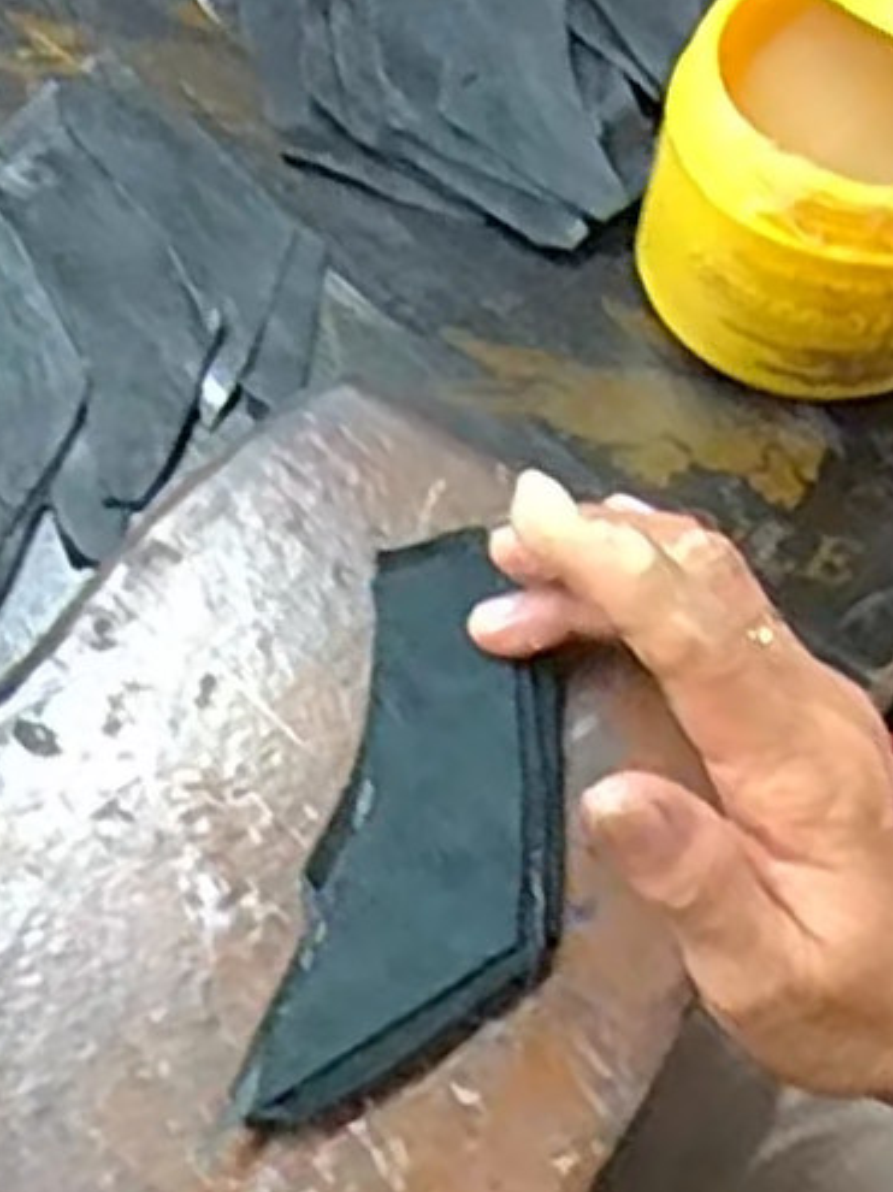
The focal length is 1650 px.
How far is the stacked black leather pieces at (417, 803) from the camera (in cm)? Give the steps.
Edge pixels: (471, 527), (308, 1130)
Actual size ≈ 14.1 cm
Size in the image = √((471 - 308)² + (1130 - 527)²) = 625 px
Depth = focal length × actual size / size in the image = 1650 × 14.1 / 625 = 37.2 cm
